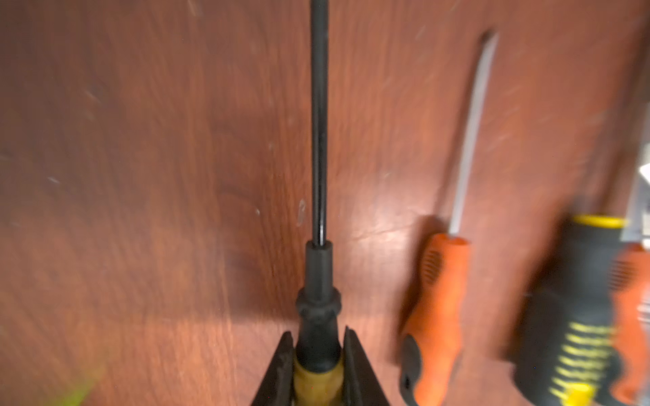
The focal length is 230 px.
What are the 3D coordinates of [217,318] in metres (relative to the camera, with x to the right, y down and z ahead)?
(-0.051, 0.052, 0.113)

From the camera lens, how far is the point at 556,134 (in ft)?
0.322

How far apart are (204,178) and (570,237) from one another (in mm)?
163

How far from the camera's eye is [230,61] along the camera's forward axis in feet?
0.268

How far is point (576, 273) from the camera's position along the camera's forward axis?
10.3cm

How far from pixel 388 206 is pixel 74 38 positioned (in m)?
0.127

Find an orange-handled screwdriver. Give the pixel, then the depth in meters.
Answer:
[439,316], 0.104 meters

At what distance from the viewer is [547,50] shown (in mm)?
88

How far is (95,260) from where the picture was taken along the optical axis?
10.0 cm

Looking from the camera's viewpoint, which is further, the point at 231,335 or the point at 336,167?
the point at 231,335

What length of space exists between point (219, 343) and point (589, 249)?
0.178 m

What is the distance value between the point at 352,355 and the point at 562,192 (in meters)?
0.120

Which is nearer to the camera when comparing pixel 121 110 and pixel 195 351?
pixel 121 110

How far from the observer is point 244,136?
0.294 feet

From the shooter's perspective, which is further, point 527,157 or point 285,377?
point 527,157

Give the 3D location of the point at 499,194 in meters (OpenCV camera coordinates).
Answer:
(0.083, -0.006, 0.105)

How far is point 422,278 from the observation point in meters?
0.107

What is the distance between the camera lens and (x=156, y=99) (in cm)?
8.3
